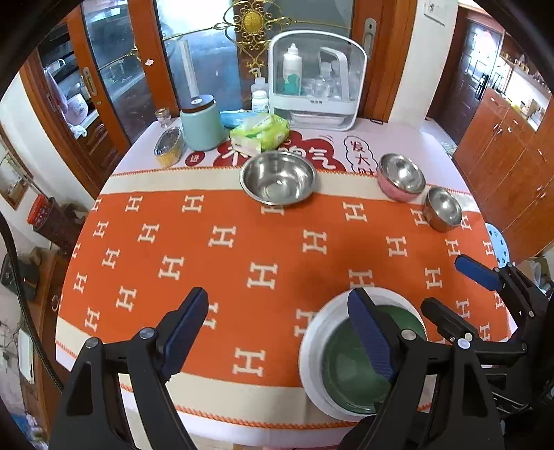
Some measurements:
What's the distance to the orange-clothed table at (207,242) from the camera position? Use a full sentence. The depth of the orange-clothed table at (207,242) is 39 centimetres.
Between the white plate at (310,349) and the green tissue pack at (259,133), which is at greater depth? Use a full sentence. Between the white plate at (310,349) and the green tissue pack at (259,133), the object deeper in the scene is the green tissue pack.
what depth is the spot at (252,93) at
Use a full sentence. Along the camera's viewing axis, the spot at (252,93) is 52 centimetres out.
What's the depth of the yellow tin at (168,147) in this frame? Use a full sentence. Seen from the camera, the yellow tin at (168,147) lies at a depth of 48 centimetres.
